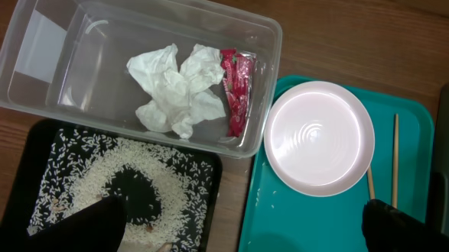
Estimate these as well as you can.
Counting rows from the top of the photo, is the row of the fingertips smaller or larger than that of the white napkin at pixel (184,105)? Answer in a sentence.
The row number is larger for the fingertips.
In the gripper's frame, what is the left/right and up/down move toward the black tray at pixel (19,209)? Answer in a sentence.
To face the black tray at pixel (19,209) head-on, the hand should translate 32.2 centimeters left and 19.5 centimeters down.
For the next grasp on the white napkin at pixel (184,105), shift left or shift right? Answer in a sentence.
The side of the gripper that the white napkin at pixel (184,105) is on is the left.
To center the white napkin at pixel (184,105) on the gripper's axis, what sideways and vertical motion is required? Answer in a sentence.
To line the gripper up with the white napkin at pixel (184,105) in its own frame, it should move 8.8 centimeters left and 6.5 centimeters down.
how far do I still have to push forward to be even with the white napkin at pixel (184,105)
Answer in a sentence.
Along where the gripper points, the separation between its tips and the white napkin at pixel (184,105) is 26.4 centimeters.
